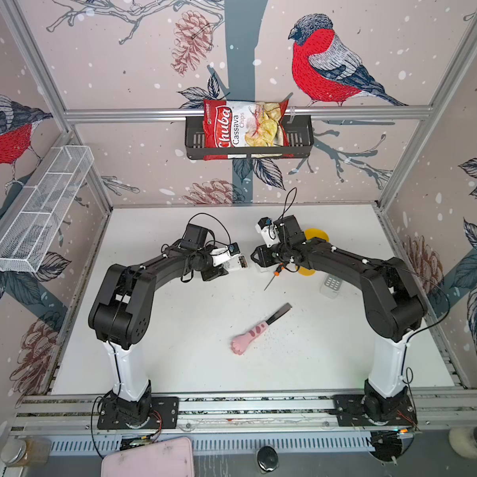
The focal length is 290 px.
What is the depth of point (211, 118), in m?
0.886
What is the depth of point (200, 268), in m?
0.844
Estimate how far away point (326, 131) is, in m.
1.035
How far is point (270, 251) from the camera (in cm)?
86.4
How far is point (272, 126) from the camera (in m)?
0.876
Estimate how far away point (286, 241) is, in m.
0.797
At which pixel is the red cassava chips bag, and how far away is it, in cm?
(231, 128), 88.8 cm
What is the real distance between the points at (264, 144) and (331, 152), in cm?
34.3
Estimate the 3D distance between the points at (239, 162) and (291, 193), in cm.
41.5
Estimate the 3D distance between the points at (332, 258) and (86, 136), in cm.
91.9
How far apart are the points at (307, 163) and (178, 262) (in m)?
0.717
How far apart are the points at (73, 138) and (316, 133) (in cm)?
84.7
